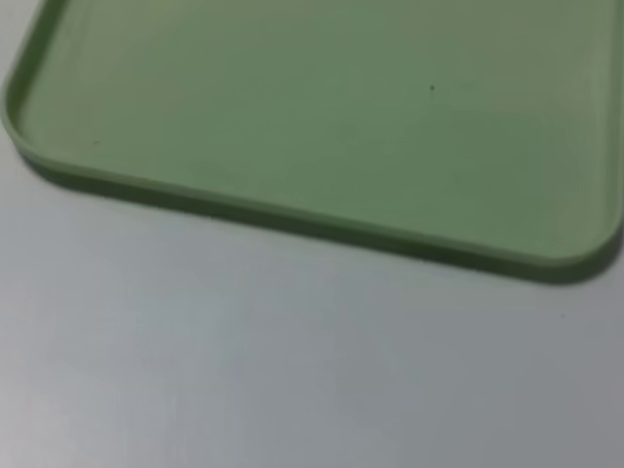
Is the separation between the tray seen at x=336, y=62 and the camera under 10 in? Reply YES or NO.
NO
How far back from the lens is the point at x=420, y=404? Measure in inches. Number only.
14.9
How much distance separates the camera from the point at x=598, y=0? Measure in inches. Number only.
19.6
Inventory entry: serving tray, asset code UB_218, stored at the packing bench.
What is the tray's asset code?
The tray's asset code is UB_218.
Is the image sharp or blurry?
Slightly blurry.
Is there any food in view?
No, none.
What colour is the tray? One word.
Green
